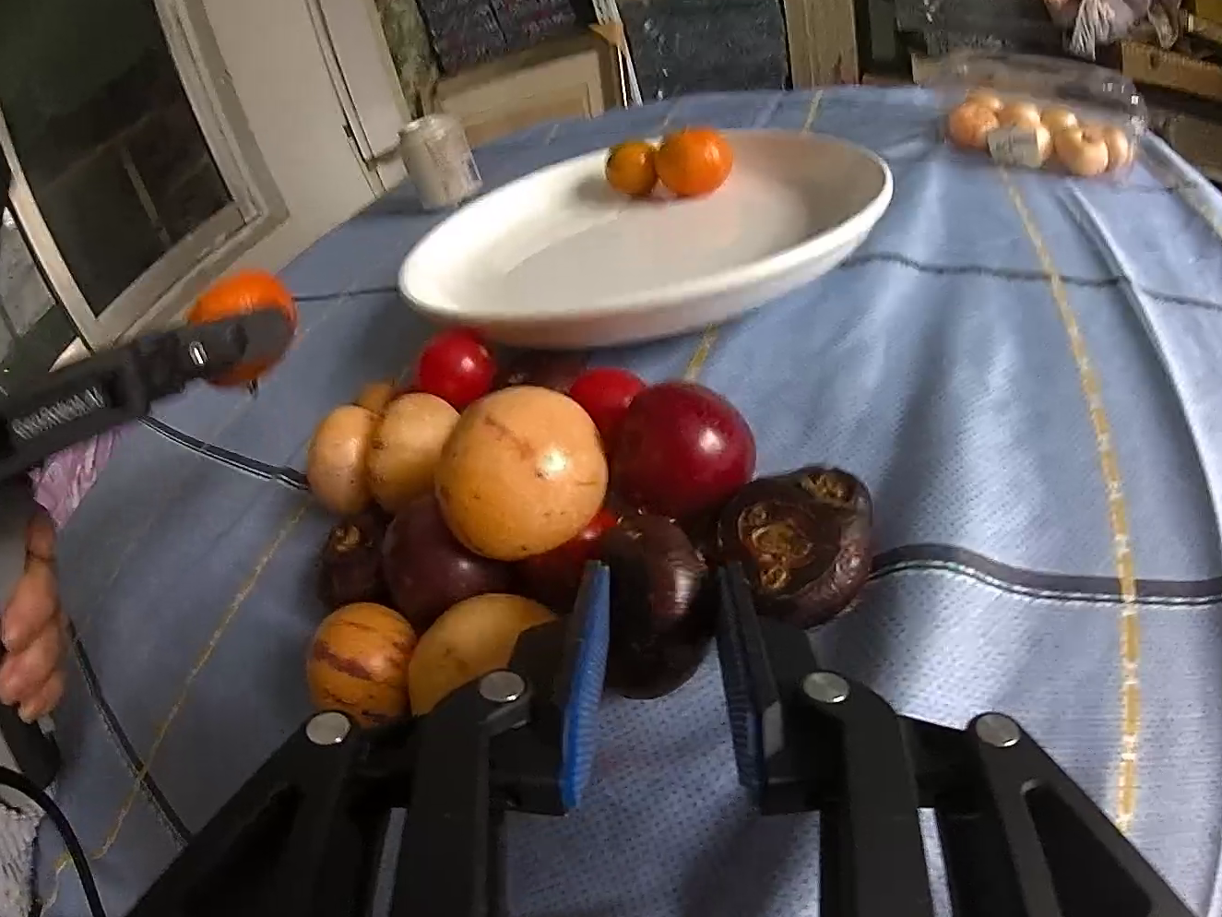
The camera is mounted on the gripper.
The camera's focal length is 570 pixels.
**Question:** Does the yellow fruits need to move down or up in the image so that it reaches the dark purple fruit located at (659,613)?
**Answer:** down

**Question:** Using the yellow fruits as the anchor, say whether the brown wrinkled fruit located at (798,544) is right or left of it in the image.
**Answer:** right

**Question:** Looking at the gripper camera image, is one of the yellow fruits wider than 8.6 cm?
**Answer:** no

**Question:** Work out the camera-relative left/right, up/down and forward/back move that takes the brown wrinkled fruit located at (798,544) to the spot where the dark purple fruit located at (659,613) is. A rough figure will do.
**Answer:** left: 3 cm / down: 1 cm / back: 2 cm

